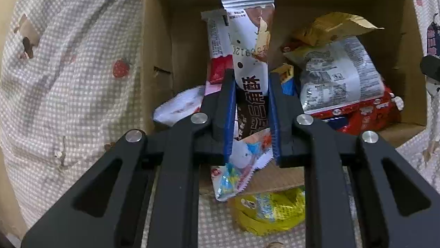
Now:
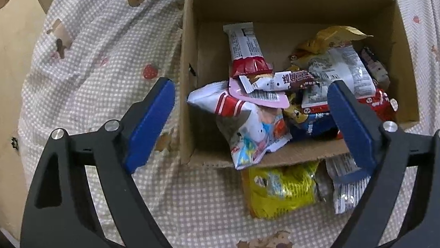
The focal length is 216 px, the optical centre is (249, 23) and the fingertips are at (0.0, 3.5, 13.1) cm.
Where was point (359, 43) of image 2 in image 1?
[366, 35]
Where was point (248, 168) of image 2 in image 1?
[233, 197]
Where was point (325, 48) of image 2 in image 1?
[325, 41]
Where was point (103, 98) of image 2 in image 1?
[73, 103]
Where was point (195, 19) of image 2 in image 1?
[165, 7]
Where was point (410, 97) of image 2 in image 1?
[417, 95]
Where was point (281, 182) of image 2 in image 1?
[271, 205]
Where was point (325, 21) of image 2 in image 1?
[324, 4]
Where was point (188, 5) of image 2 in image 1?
out of view
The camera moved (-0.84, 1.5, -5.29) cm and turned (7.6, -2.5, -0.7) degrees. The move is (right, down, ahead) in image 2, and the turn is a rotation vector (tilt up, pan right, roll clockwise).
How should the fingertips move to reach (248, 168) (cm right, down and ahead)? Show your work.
In image 1: (233, 197)
Lens distortion: too large to triangulate
Depth by eye ≈ 15.3 cm
Right of the camera ≈ -0.1 cm
Down from the camera ≈ 12.2 cm
Offset = (right, down, depth) − fingertips = (-0.1, 12.2, 15.3) − (0.0, 3.5, 13.1) = (-0.1, 8.7, 2.2) cm
Would closing now pinch that exact spot? no
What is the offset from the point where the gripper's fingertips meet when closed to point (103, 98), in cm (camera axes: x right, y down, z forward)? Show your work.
In image 1: (73, 103)
Lens distortion: too large to triangulate
Depth by eye ≈ 23.0 cm
Right of the camera ≈ -19.9 cm
Down from the camera ≈ 10.2 cm
Offset = (right, down, depth) − fingertips = (-19.9, 10.2, 23.0) − (0.0, 3.5, 13.1) = (-19.9, 6.7, 9.9) cm
Would closing now pinch that exact spot? no
